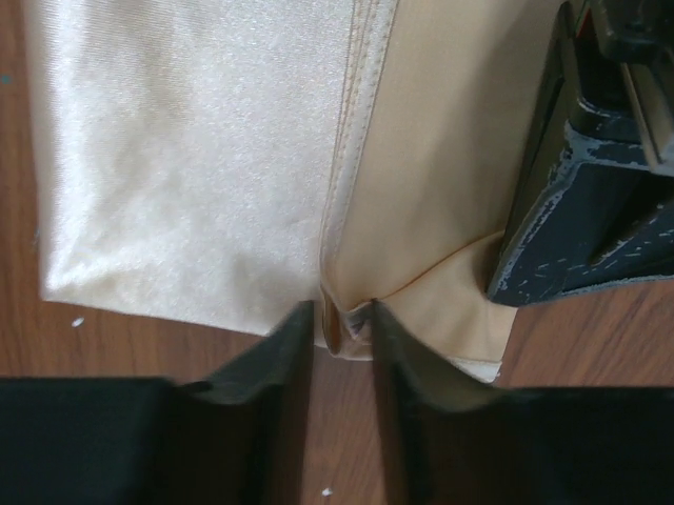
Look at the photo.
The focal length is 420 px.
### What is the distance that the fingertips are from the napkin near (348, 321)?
approximately 9 mm

